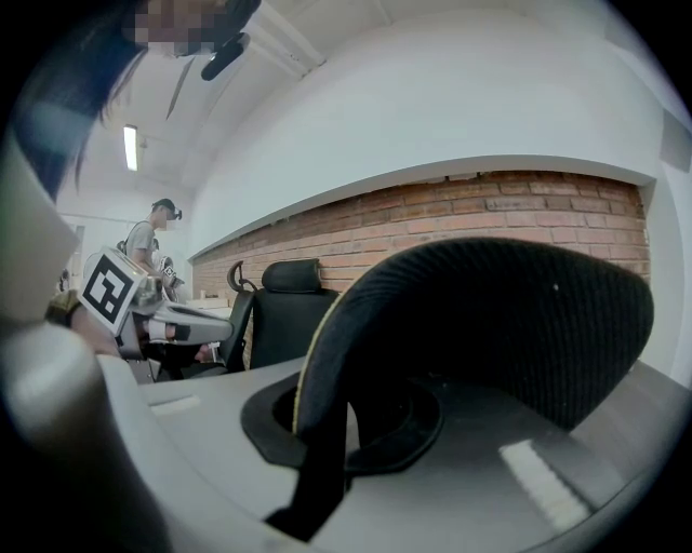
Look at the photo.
(1) Are the camera and pixel <317, 260> separated by more than 1300mm? Answer yes or no.
Solution: No
(2) quick q: pixel <264, 257> under 2000mm from the cam? Answer yes or no.
Solution: Yes
(3) Which is farther out, pixel <363, 160> or pixel <376, 230>? Answer in a sentence.
Solution: Of the pair pixel <363, 160> and pixel <376, 230>, the one farther out is pixel <376, 230>.
(4) Which sits further from the lens, pixel <337, 279> or pixel <270, 227>? Answer in a sentence.
Solution: Checking pixel <270, 227> against pixel <337, 279>, the farther from the camera turns out to be pixel <270, 227>.
(5) Let me know the depth of pixel <254, 178>. In millimeters, please. A rough figure will do. Answer in a sentence.
Solution: Along the camera's viewing axis, pixel <254, 178> is 1015mm out.
